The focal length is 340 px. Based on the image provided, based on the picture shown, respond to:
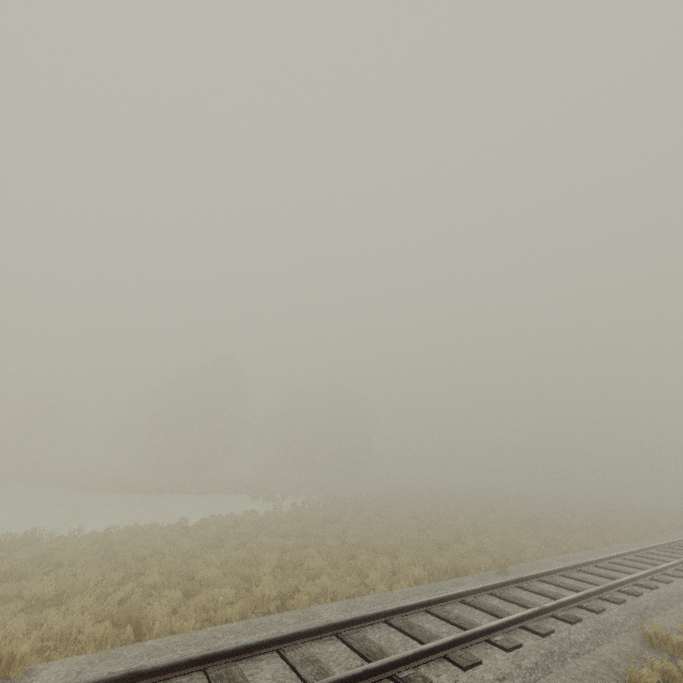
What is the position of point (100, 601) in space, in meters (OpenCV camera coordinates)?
(-5.82, 6.29, 8.27)

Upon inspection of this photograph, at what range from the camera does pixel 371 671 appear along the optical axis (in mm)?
5207

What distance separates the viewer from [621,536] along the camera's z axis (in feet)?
65.2

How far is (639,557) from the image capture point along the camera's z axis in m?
13.9

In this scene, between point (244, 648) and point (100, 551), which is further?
point (100, 551)

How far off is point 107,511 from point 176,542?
52.7ft

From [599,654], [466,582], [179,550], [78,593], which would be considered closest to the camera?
[599,654]

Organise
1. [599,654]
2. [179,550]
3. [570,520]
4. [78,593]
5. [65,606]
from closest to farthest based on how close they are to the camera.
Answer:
[599,654]
[65,606]
[78,593]
[179,550]
[570,520]

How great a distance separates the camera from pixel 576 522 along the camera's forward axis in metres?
24.2

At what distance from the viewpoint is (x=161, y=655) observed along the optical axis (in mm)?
5930

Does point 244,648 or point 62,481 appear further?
point 62,481

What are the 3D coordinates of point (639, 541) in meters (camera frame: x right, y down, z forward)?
(16.68, 11.19, 19.09)

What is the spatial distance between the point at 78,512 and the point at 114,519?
3926 millimetres

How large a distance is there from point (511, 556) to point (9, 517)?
29.7 m

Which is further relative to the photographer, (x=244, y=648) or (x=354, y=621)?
(x=354, y=621)

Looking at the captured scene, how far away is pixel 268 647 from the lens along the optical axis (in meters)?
5.86

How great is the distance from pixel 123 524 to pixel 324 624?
20.7 metres
